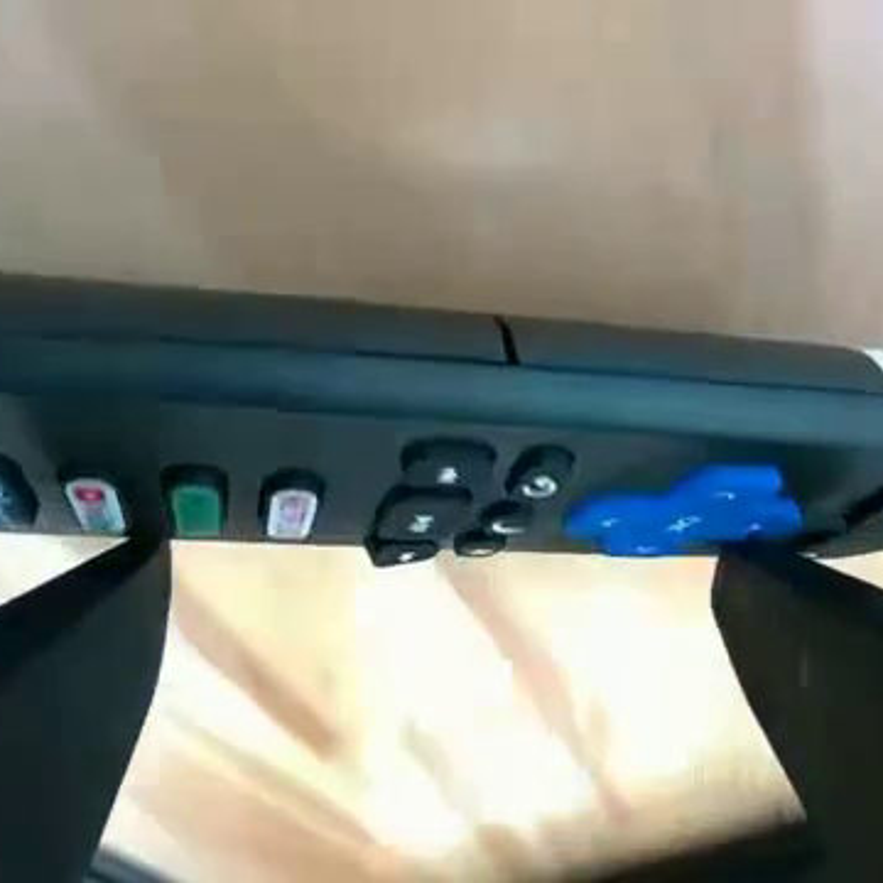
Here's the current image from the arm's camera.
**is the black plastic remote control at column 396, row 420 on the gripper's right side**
No.

